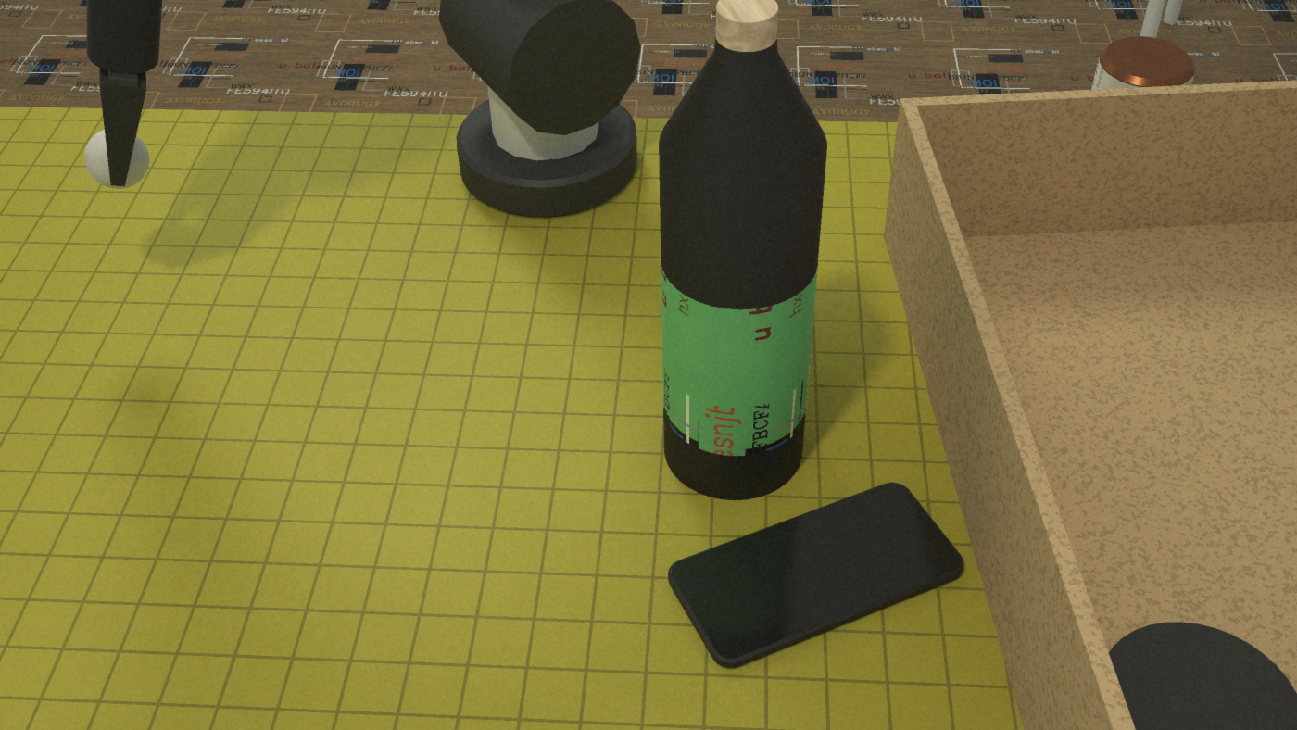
i need the depth for the phone near column 812, row 573 Answer: 809 millimeters
i need the depth for the bottle near column 739, row 262 Answer: 733 millimeters
i need the depth for the surface at column 1144, row 273 Answer: 1006 millimeters
i need the depth for the surface at column 62, row 85 Answer: 2825 millimeters
i need the depth for the surface at column 632, row 103 Answer: 2737 millimeters
i need the depth for the surface at column 731, row 684 Answer: 765 millimeters
Under 1000 millimeters from the camera, the surface at column 127, row 631? Answer: yes
